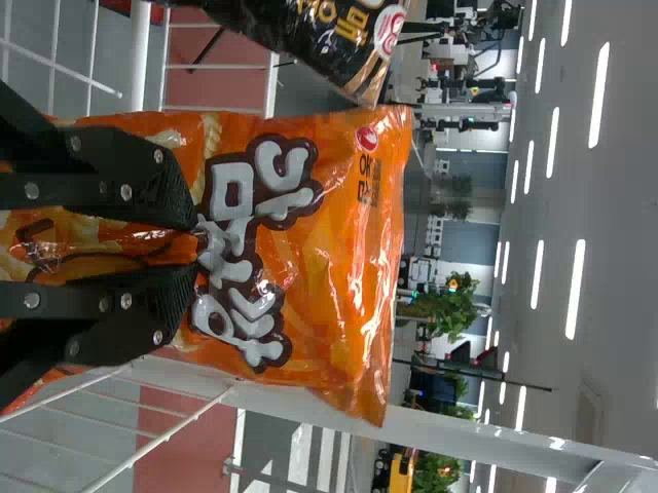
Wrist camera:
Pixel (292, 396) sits 24.4cm from the camera.
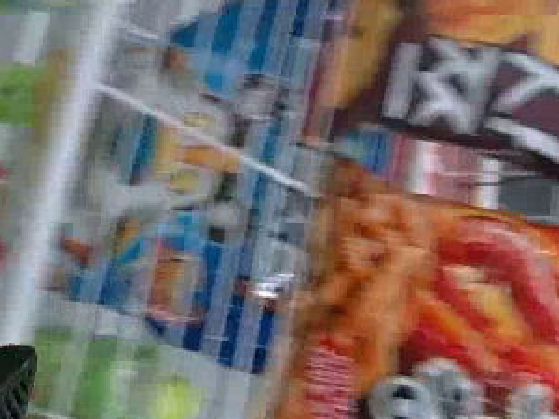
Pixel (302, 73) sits 45.8cm from the camera.
